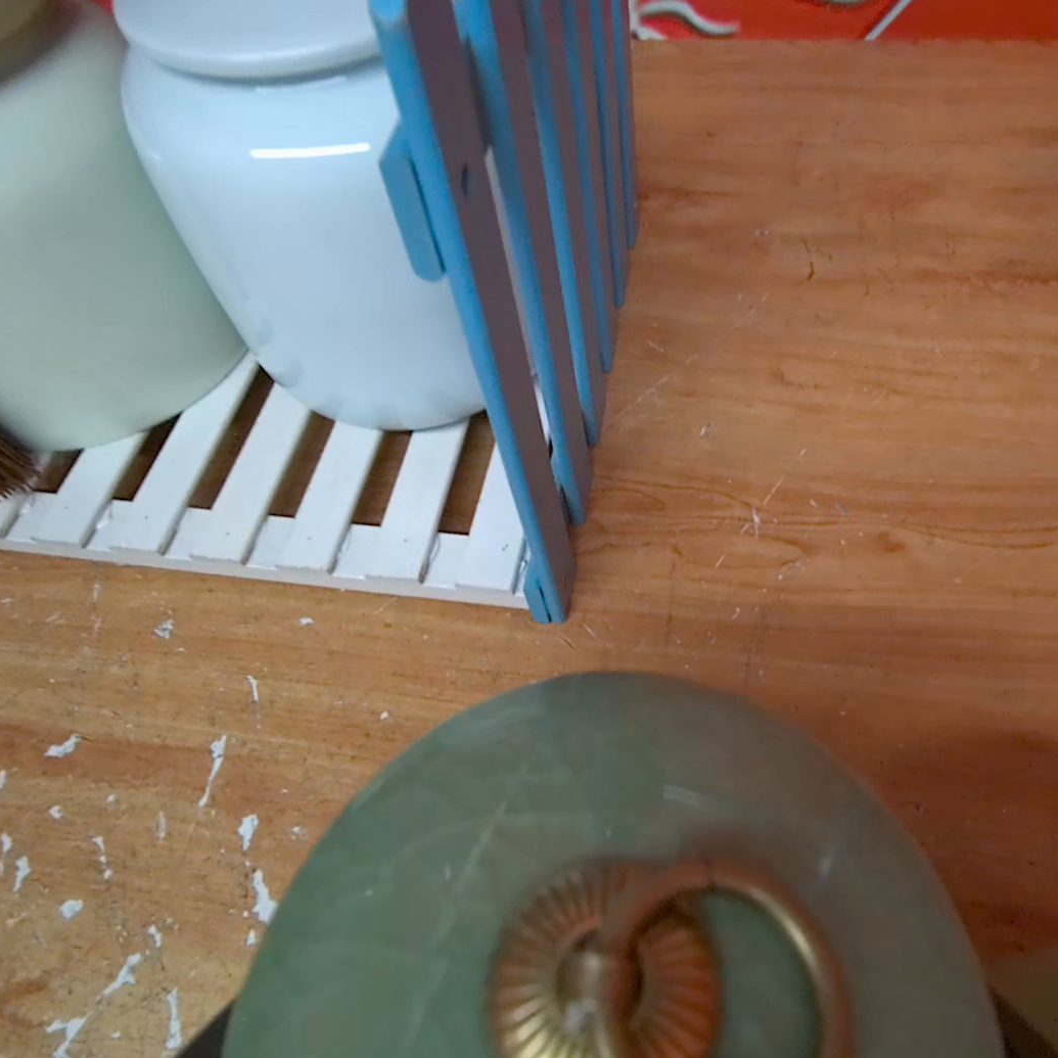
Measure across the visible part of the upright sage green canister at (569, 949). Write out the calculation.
True size ≈ 7.6 cm
Edges: (262, 949), (972, 949)
Size in pixels = 972 - 262 = 710 px
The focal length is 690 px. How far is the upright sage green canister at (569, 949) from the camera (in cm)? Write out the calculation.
Depth = focal length × true size / size in pixels = 690 × 7.6 / 710 = 7.4 cm
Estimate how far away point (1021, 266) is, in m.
0.306
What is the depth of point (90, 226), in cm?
21.4
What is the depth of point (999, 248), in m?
0.312
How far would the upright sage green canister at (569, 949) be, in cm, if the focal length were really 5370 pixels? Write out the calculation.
Depth = focal length × true size / size in pixels = 5370 × 7.6 / 710 = 57.5 cm
